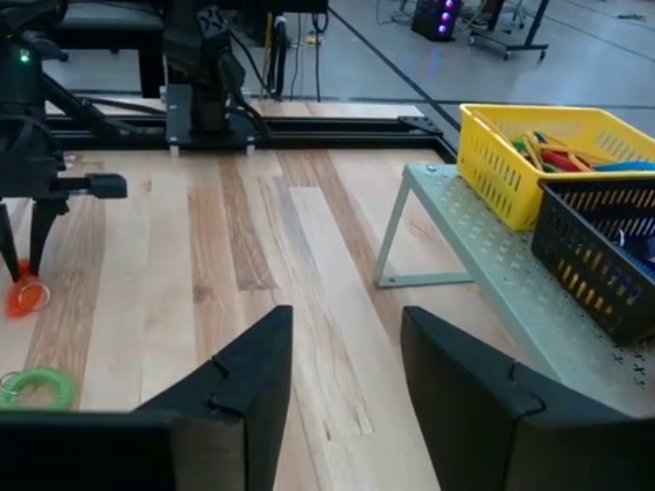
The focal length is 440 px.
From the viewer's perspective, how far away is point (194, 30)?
1.720 ft

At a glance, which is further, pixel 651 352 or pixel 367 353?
pixel 367 353

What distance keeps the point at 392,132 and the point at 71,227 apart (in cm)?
50.7

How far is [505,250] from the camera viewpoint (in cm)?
32.2

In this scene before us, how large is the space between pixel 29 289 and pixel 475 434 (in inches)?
17.17

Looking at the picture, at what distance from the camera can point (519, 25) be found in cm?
509.9

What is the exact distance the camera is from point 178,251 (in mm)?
468

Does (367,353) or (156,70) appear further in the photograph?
(156,70)

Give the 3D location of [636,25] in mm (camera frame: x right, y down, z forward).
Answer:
(3983, -2846, 5885)

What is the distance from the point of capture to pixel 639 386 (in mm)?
241

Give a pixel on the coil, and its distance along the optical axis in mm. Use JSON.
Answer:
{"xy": [26, 295], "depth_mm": 386}

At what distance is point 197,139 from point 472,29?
5.17 metres

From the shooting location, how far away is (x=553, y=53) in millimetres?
4910

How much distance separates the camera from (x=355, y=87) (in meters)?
3.44

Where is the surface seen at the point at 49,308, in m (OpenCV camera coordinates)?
(-0.249, 0.057, 0.384)

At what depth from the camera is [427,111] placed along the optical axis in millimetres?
3230

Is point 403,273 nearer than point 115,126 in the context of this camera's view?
Yes

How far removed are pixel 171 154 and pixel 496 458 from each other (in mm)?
625
